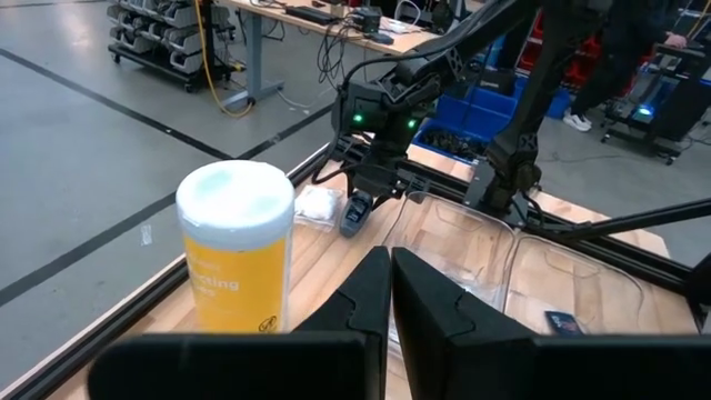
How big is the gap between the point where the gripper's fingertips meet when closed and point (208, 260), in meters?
0.256

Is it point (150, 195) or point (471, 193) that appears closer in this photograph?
point (471, 193)

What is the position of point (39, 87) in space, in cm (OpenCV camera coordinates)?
(-223.5, -81.2, 249.4)

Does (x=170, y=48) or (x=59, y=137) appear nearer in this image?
(x=59, y=137)

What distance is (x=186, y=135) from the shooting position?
7.755ft

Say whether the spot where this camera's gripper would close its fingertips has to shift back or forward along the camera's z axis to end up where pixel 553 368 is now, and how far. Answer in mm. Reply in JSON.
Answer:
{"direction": "back", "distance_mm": 74}

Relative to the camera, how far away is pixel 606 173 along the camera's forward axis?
2.954 metres

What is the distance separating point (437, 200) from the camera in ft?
2.444

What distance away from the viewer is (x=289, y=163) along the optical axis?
231.5 centimetres

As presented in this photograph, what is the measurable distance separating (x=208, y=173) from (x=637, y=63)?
4147 mm

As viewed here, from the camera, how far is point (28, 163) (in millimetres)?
1876

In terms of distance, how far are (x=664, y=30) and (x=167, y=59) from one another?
419.4 centimetres

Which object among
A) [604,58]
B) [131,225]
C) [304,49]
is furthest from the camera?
[304,49]

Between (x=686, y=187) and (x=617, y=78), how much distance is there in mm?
1149

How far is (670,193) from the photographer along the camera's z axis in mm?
2869

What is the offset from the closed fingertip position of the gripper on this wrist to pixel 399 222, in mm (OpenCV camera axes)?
(66, 18, 561)

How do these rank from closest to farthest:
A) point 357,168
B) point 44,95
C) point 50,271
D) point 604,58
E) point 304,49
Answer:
point 357,168 → point 50,271 → point 44,95 → point 604,58 → point 304,49

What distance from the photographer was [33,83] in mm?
2519

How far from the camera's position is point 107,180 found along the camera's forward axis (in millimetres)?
1884

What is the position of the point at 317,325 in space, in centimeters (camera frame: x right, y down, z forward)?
(-0.7, 2.1, 6.2)

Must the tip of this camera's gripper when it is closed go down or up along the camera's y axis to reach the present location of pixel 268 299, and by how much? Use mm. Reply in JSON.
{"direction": "down", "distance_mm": 82}

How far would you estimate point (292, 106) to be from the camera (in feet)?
9.806

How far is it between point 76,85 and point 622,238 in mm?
3363

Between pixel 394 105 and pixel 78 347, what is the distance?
47.5 cm

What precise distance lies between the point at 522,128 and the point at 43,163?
234.2 cm

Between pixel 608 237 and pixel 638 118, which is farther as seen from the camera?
pixel 638 118

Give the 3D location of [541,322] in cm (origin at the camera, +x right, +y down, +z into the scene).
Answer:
(27.8, 18.1, 54.1)
